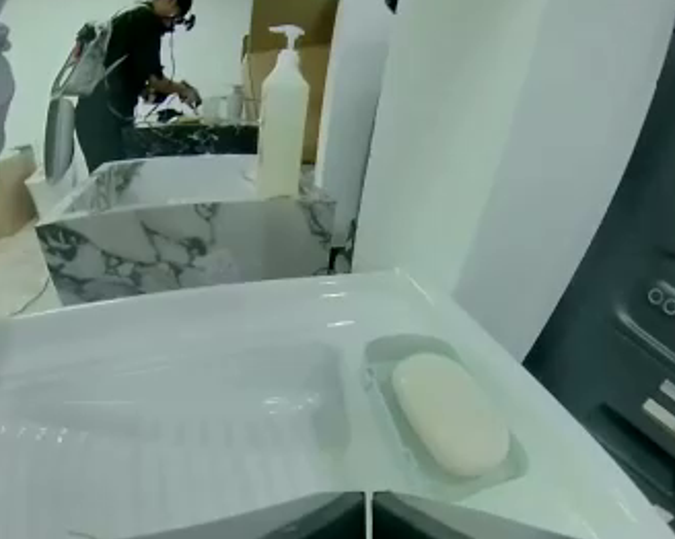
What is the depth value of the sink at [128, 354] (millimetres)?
198mm
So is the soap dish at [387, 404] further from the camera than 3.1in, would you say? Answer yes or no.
yes
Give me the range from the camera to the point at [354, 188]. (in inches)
47.0in
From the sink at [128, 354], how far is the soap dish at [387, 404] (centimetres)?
18.5cm
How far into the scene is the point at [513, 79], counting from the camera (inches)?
7.9in
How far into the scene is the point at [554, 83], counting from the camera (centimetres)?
20.2cm
